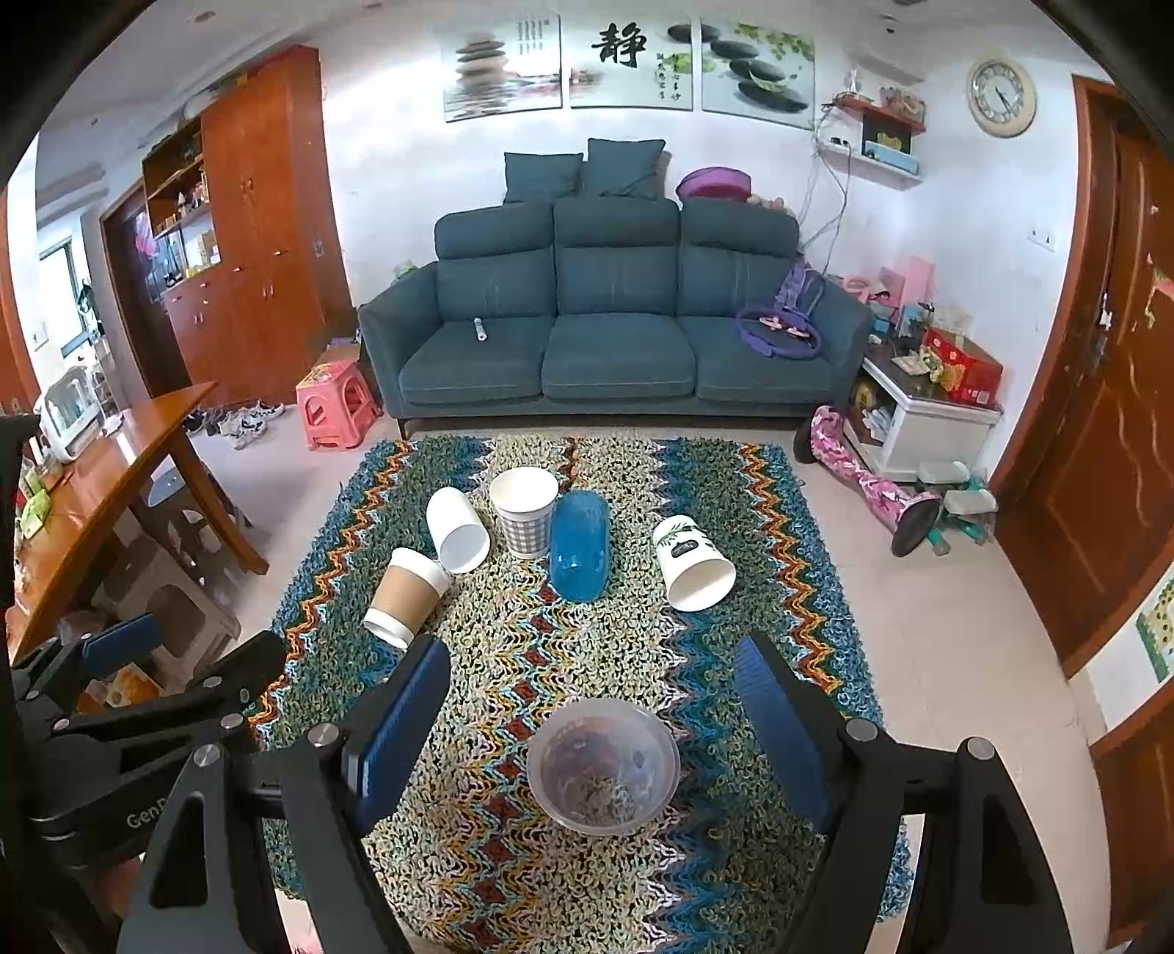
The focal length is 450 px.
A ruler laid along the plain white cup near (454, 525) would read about 9.9 cm.
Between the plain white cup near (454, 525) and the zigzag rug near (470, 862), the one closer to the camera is the zigzag rug.
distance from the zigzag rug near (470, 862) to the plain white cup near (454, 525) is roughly 32.4 cm
